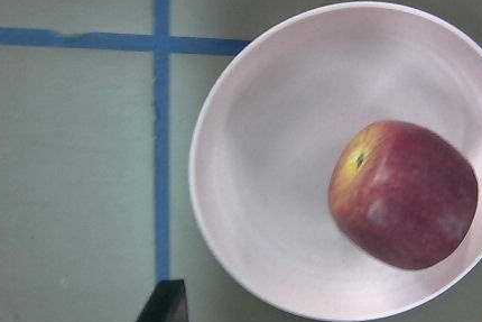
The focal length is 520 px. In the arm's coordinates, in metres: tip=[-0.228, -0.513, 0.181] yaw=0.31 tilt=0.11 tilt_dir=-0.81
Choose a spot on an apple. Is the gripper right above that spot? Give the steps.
Apple: pixel (401, 186)
Spot straight below the gripper: (315, 141)
Error right in the picture ≈ 0.039 m
Error up in the picture ≈ -0.005 m
Picture right, in the arm's axes = (cos(yaw), sin(yaw)) = (cos(0.31), sin(0.31)) = (0.952, 0.305)
Picture up, in the arm's axes = (-sin(yaw), cos(yaw)) = (-0.305, 0.952)
Move = error right × picture right + error up × picture up = 0.039 × (0.952, 0.305) + (-0.005) × (-0.305, 0.952) = (0.039, 0.007) m
Target = tip + move = (-0.228, -0.513) + (0.039, 0.007) = (-0.189, -0.506) m
Length of the move = √(0.039² + 0.007²) = 0.040 m
Lined up (within 0.02 m)? 0.040 ≥ 0.02, so no
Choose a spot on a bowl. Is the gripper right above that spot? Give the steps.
Bowl: pixel (342, 66)
Spot straight below the gripper: (315, 141)
Error right in the picture ≈ 0.017 m
Error up in the picture ≈ 0.046 m
Picture right, in the arm's axes = (cos(yaw), sin(yaw)) = (cos(0.31), sin(0.31)) = (0.952, 0.305)
Picture up, in the arm's axes = (-sin(yaw), cos(yaw)) = (-0.305, 0.952)
Move = error right × picture right + error up × picture up = 0.017 × (0.952, 0.305) + 0.046 × (-0.305, 0.952) = (0.002, 0.049) m
Target = tip + move = (-0.228, -0.513) + (0.002, 0.049) = (-0.226, -0.464) m
Length of the move = √(0.002² + 0.049²) = 0.049 m
Lined up (within 0.02 m)? 0.049 ≥ 0.02, so no
